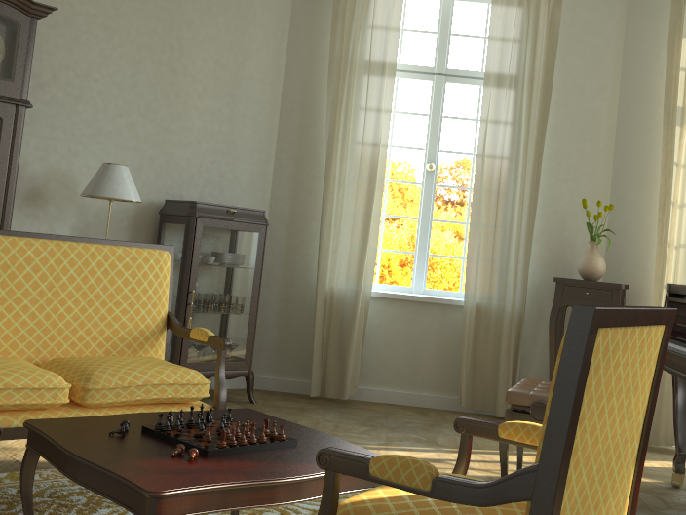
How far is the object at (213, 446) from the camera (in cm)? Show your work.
Edge pixels: (144, 434), (295, 438)
True size ≈ 49.5 cm
Apparent size = √((295 - 144)² + (438 - 434)²) = 151 px
Focal length ≈ 860 px
Distance = focal length × true size / apparent size = 860 × 49.5 / 151 = 281.9 cm
